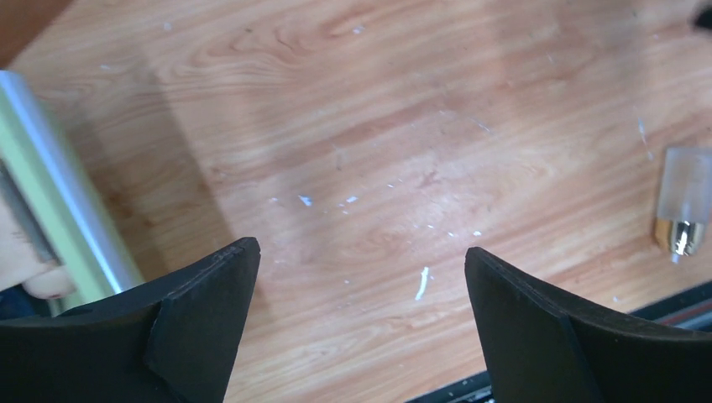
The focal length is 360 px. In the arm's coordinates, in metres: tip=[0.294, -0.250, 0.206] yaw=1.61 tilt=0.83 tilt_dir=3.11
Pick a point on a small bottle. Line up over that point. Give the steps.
Small bottle: at (686, 188)
Going straight down, the gripper lands at: (348, 215)
Offset right in the image ≈ 0.310 m
Offset up in the image ≈ 0.029 m
Image right, in the arm's axes = (cos(yaw), sin(yaw)) = (cos(1.61), sin(1.61)) = (-0.039, 0.999)
Image up, in the arm's axes = (-sin(yaw), cos(yaw)) = (-0.999, -0.039)
Move = offset right × image right + offset up × image up = 0.310 × (-0.039, 0.999) + 0.029 × (-0.999, -0.039) = (-0.041, 0.309) m
New position = tip + move = (0.294, -0.250) + (-0.041, 0.309) = (0.253, 0.059) m
Distance to move = √((-0.041)² + 0.309²) = 0.312 m
Already lined up (within 0.02 m)? 0.312 ≥ 0.02, so no
